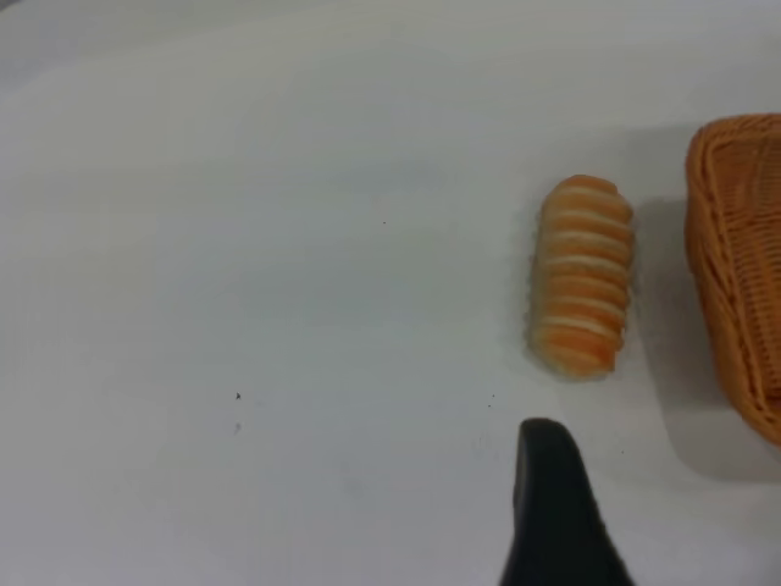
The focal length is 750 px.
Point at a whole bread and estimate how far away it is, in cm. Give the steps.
Location: (583, 277)
Edge pixels: (530, 273), (630, 281)
Size in the image = sqrt((630 - 530)^2 + (281 - 273)^2) = 100 px
Physical size: about 6.6 cm
Distance from the camera = focal length * physical size / size in the image = 750 * 6.6 / 100 = 49.5 cm
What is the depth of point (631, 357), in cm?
51.5
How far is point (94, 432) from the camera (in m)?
0.483
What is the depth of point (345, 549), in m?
0.459
